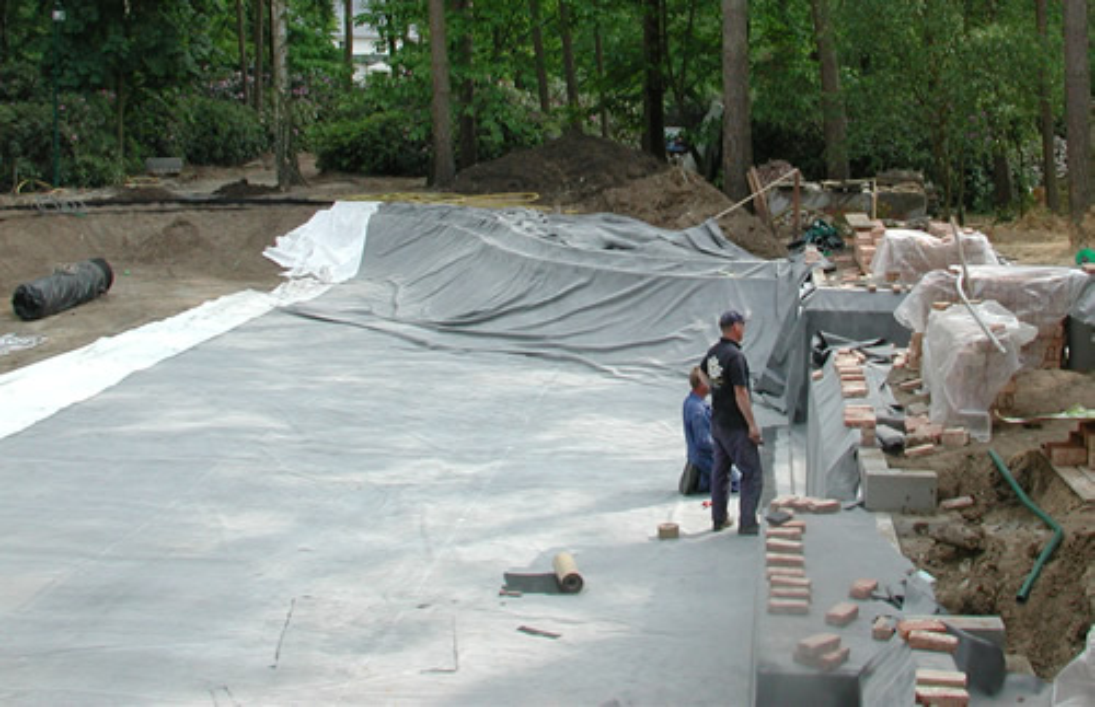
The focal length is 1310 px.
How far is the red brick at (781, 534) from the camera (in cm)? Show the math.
Opposite edges: (764, 532), (801, 533)
True size ≈ 19.7 cm
Size in pixels = √((801 - 764)² + (533 - 532)²) = 37 px
Depth = focal length · true size / size in pixels = 1310 · 19.7 / 37 = 697.5 cm
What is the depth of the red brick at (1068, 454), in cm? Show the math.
Opposite edges: (1045, 454), (1087, 454)
True size ≈ 24.7 cm
Size in pixels = 1087 - 1045 = 42 px
Depth = focal length · true size / size in pixels = 1310 · 24.7 / 42 = 770.4 cm
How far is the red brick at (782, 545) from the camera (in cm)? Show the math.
Opposite edges: (765, 544), (803, 547)
True size ≈ 19.4 cm
Size in pixels = √((803 - 765)² + (547 - 544)²) = 38 px
Depth = focal length · true size / size in pixels = 1310 · 19.4 / 38 = 668.8 cm
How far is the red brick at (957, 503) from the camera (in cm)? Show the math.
Opposite edges: (939, 506), (974, 500)
True size ≈ 20.7 cm
Size in pixels = √((974 - 939)² + (506 - 500)²) = 36 px
Depth = focal length · true size / size in pixels = 1310 · 20.7 / 36 = 753.2 cm
